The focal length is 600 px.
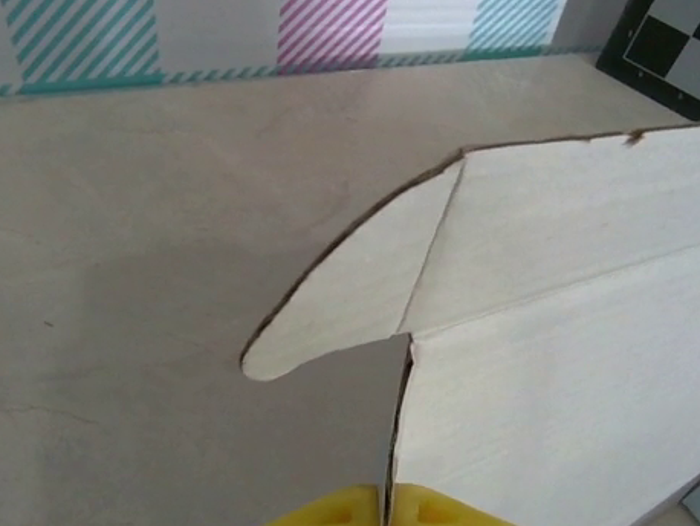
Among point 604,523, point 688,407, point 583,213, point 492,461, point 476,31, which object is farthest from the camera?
point 476,31

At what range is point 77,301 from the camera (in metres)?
0.294

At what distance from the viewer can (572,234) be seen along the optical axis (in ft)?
0.297

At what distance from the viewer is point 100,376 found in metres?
0.270

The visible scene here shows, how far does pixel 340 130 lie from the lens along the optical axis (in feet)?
1.380

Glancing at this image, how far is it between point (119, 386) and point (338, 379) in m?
0.099

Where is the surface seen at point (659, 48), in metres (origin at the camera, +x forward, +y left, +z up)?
(0.505, -0.265, 0.183)

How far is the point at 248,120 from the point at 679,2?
0.361 m

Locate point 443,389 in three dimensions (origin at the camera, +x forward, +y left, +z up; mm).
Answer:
(96, -15, -21)

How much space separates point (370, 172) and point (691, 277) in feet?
0.942

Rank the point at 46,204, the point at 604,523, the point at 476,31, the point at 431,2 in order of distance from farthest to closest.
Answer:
the point at 476,31, the point at 431,2, the point at 46,204, the point at 604,523

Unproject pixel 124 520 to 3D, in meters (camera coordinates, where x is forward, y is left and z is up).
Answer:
(0.232, 0.088, -0.100)

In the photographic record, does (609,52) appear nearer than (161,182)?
No

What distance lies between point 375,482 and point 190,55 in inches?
13.11

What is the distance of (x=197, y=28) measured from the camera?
1.418 feet

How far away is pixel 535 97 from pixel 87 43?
339 mm

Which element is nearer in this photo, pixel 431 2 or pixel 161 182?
pixel 161 182

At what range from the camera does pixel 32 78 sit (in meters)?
0.413

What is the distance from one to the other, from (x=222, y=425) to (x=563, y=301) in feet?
0.648

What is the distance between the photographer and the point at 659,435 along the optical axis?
17.2 centimetres

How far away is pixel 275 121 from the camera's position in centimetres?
41.5

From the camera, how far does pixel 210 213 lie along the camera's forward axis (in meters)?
0.348

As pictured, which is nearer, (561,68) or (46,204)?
(46,204)
